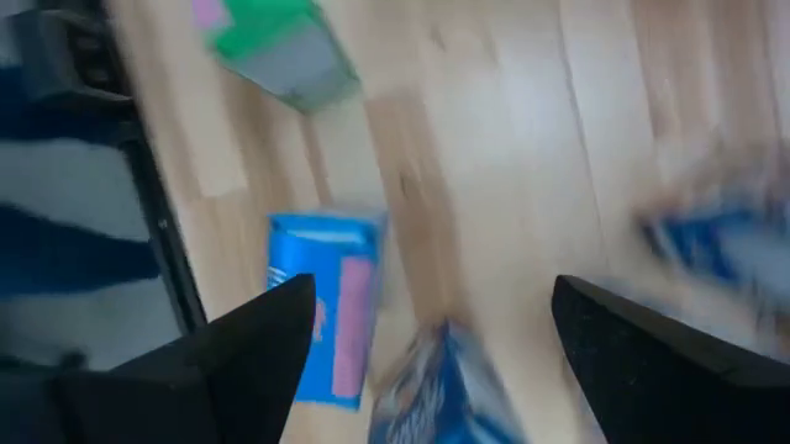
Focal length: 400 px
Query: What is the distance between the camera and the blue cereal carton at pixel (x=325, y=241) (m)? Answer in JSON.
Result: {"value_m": 0.142}
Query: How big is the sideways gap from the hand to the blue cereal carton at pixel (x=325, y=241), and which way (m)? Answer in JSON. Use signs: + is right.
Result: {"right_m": -0.036}
